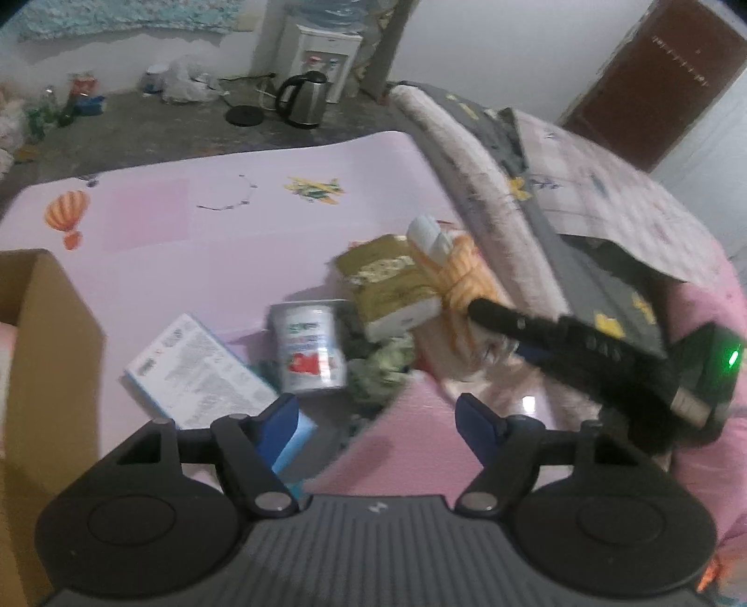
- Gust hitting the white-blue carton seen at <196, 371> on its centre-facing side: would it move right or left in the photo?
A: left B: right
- A
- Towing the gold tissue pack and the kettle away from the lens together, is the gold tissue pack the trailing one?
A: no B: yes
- B
